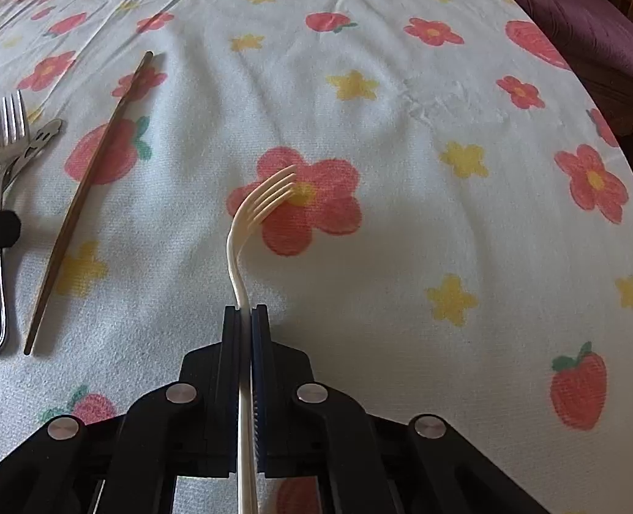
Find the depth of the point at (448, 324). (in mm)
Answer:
130 millimetres
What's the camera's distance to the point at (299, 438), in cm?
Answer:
7.2 centimetres
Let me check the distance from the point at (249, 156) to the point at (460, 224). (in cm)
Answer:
9.8 centimetres
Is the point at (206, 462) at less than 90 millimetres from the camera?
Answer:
yes
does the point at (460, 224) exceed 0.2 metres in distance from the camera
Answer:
no
